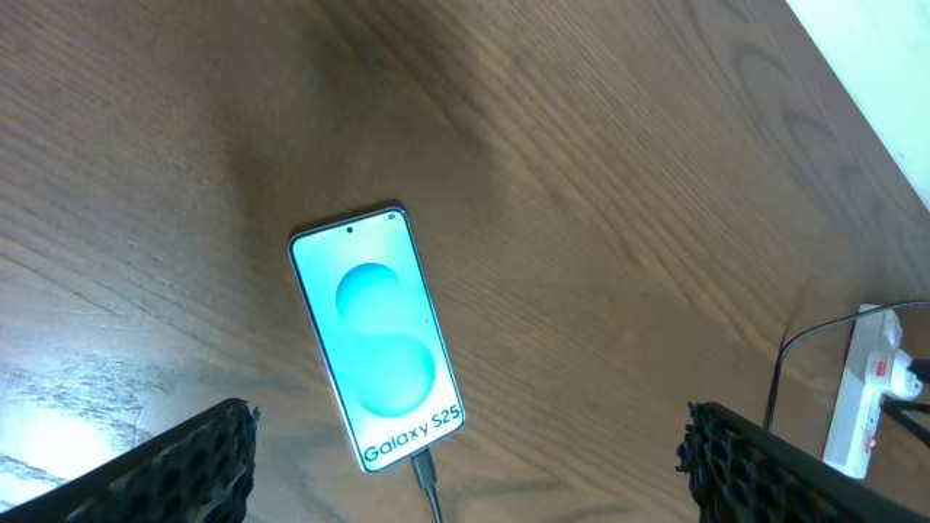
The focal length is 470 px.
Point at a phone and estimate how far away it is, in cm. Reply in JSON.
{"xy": [353, 254], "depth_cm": 26.7}
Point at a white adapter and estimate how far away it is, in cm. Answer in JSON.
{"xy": [876, 375], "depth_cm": 53.3}
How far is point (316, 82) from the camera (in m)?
0.26
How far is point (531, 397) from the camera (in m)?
0.34
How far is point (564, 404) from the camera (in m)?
0.35
